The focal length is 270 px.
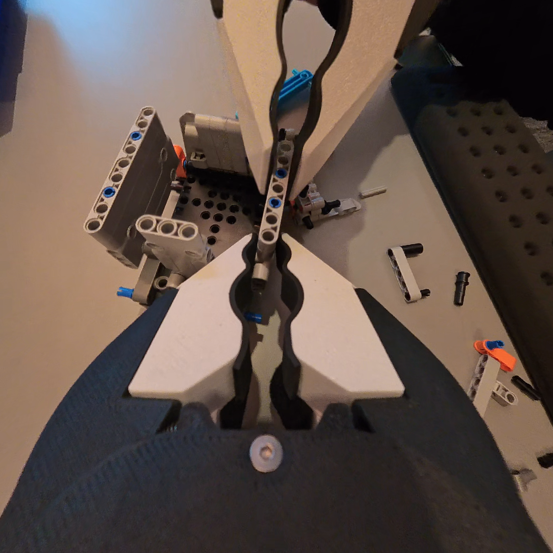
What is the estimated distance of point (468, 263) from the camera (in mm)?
207

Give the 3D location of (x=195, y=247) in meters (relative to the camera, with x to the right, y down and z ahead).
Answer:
(-0.033, -0.012, 0.107)

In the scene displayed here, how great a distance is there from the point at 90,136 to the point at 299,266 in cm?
20.8

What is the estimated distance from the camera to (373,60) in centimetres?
9.2

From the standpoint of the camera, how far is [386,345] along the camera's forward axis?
7.6 cm

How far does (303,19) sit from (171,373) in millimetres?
373

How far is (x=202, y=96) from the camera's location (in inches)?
9.00

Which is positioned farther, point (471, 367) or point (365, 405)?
point (471, 367)

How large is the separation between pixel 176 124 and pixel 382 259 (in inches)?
7.67

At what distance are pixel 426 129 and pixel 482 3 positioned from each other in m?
0.083

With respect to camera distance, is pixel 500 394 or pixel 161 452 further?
pixel 500 394

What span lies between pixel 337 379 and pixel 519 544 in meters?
0.036

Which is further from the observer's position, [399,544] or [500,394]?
[500,394]

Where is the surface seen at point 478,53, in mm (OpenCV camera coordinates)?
(170, -190, 227)

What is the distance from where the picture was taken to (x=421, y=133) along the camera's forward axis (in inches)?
9.28

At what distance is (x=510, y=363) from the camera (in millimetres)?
178

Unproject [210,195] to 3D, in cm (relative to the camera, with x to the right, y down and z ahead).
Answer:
(-4.2, -5.1, 16.7)

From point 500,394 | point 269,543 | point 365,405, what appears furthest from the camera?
point 500,394

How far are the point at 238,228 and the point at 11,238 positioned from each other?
5.81 inches

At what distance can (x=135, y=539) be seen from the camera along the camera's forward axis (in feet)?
0.135

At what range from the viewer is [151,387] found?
0.064 meters

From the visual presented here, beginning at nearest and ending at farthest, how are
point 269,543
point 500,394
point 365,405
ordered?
point 269,543 < point 365,405 < point 500,394

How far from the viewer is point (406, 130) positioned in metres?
0.245
